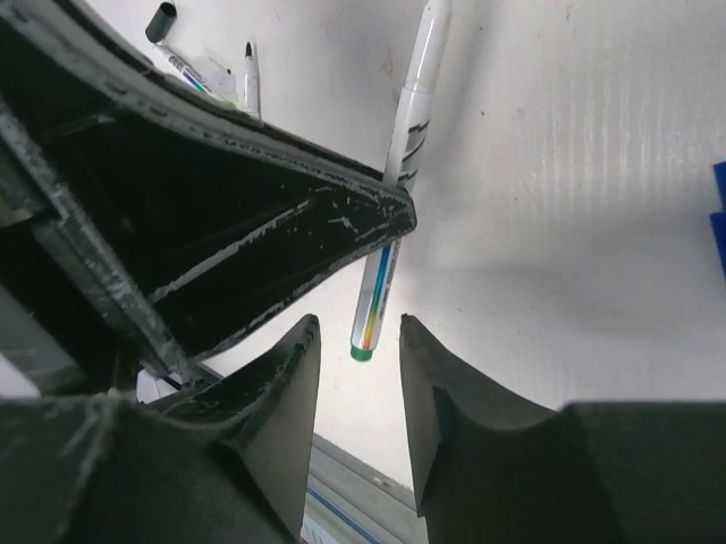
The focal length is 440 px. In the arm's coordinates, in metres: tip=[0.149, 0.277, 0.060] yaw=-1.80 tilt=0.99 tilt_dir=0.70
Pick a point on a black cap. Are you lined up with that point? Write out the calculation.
Black cap: at (165, 16)
Spot straight below the gripper: (389, 316)
Error right in the picture ≈ -0.260 m
Error up in the picture ≈ 0.131 m
Picture right, in the arm's axes = (cos(yaw), sin(yaw)) = (cos(-1.80), sin(-1.80)) = (-0.227, -0.974)
Picture up, in the arm's axes = (-sin(yaw), cos(yaw)) = (0.974, -0.227)
Move = error right * picture right + error up * picture up = -0.260 * (-0.227, -0.974) + 0.131 * (0.974, -0.227) = (0.187, 0.224) m
Target = tip + move = (0.149, 0.277) + (0.187, 0.224) = (0.336, 0.501) m
Distance to move = sqrt(0.187^2 + 0.224^2) = 0.292 m
Lined up (within 0.02 m)? 0.292 >= 0.02, so no
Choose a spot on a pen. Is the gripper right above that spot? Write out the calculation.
Pen: at (416, 93)
Spot straight below the gripper: (389, 316)
Error right in the picture ≈ 0.009 m
Error up in the picture ≈ 0.074 m
Picture right, in the arm's axes = (cos(yaw), sin(yaw)) = (cos(-1.80), sin(-1.80)) = (-0.227, -0.974)
Picture up, in the arm's axes = (-sin(yaw), cos(yaw)) = (0.974, -0.227)
Move = error right * picture right + error up * picture up = 0.009 * (-0.227, -0.974) + 0.074 * (0.974, -0.227) = (0.070, -0.026) m
Target = tip + move = (0.149, 0.277) + (0.070, -0.026) = (0.219, 0.251) m
Distance to move = sqrt(0.070^2 + (-0.026)^2) = 0.075 m
Lined up (within 0.02 m)? 0.075 >= 0.02, so no
